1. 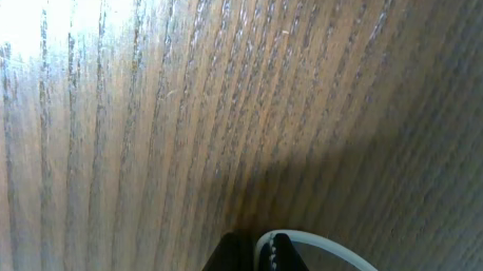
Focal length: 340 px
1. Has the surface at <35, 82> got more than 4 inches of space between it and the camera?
no
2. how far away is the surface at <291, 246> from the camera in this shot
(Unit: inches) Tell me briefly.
Close to 3 inches.
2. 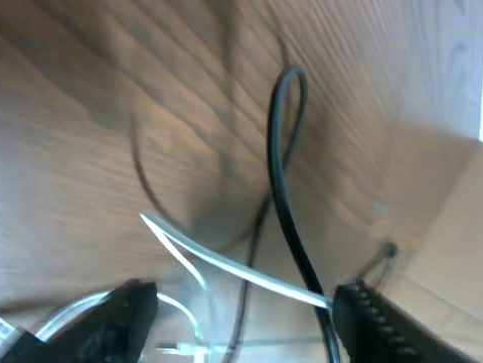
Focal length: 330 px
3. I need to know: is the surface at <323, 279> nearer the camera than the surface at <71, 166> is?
no
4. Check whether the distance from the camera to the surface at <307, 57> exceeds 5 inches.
yes
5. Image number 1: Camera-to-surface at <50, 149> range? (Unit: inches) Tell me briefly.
3 inches, roughly.
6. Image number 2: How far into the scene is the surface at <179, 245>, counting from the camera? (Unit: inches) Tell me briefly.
Maybe 8 inches.
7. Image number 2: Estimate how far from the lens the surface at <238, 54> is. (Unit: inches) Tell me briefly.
Roughly 7 inches from the viewpoint.
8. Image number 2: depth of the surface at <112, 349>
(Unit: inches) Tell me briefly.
The depth is 3 inches.
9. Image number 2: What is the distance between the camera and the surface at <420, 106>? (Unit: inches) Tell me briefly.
16 inches.
